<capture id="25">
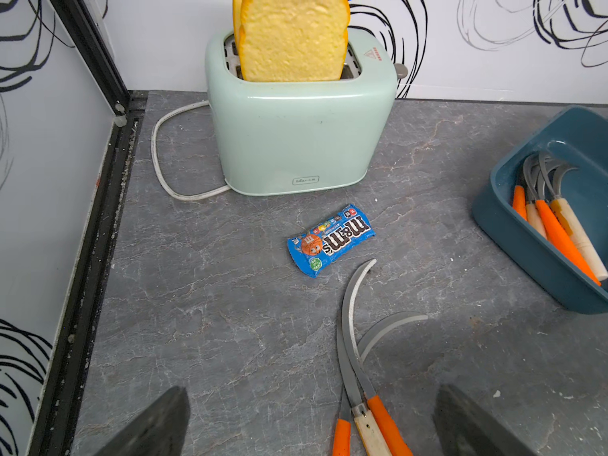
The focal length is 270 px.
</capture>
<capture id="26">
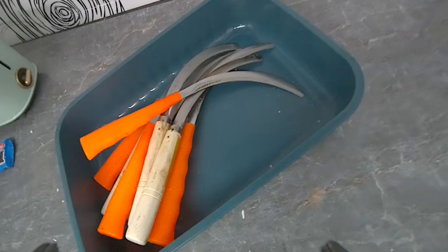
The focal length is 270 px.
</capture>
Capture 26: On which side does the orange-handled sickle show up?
left
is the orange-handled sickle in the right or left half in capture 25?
right
